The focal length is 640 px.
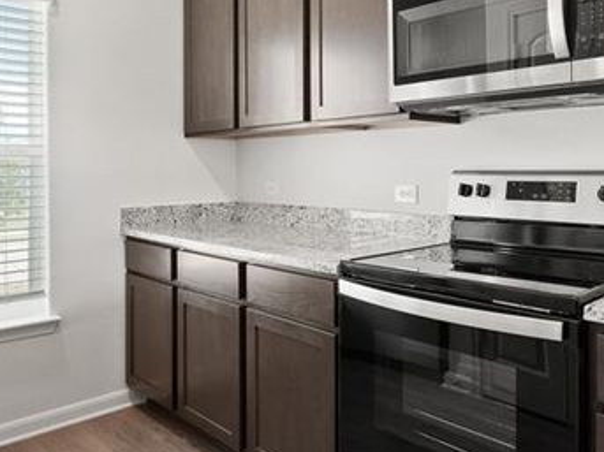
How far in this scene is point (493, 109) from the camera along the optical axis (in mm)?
2149

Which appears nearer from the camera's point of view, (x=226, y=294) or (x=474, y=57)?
(x=474, y=57)

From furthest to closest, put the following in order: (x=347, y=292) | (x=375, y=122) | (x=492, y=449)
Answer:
(x=375, y=122)
(x=347, y=292)
(x=492, y=449)

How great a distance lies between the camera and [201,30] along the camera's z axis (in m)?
3.33

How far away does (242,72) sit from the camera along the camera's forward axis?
3072 mm

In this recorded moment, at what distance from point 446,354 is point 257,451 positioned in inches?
43.4

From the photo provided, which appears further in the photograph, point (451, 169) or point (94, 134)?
point (94, 134)

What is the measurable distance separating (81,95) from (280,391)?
5.82 feet

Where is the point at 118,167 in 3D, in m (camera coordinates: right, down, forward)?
(-0.88, -0.31, 3.36)

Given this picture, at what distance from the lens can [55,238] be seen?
3210 mm

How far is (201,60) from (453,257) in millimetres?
1925

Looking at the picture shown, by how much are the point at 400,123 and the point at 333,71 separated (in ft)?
1.13

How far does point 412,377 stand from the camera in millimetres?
1796

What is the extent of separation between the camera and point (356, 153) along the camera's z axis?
2936mm

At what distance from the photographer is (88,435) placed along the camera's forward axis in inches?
125

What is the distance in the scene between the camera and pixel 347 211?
2980 millimetres

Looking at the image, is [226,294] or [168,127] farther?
[168,127]

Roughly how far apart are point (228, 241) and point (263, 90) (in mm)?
742

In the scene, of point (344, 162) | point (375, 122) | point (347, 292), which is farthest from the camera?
point (344, 162)

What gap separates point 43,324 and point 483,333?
89.2 inches

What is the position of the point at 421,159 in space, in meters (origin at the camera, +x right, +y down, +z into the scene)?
(0.52, -0.29, 2.61)

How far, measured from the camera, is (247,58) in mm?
3019

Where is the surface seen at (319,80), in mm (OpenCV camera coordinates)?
(91, -615, 2606)
